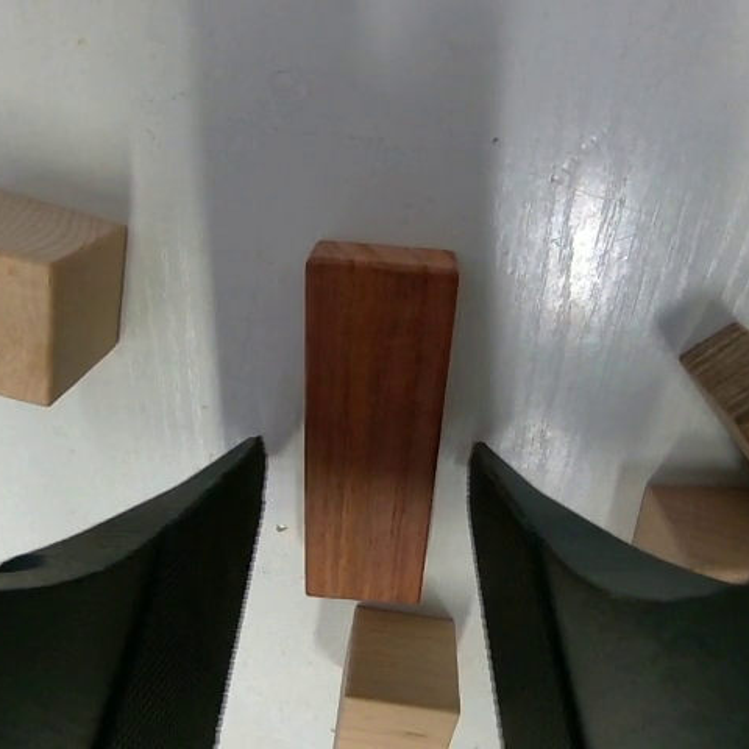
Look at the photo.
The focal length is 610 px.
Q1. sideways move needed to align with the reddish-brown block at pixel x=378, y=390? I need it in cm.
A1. right by 0.4cm

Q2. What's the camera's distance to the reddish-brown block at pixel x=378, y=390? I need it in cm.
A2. 12.8cm

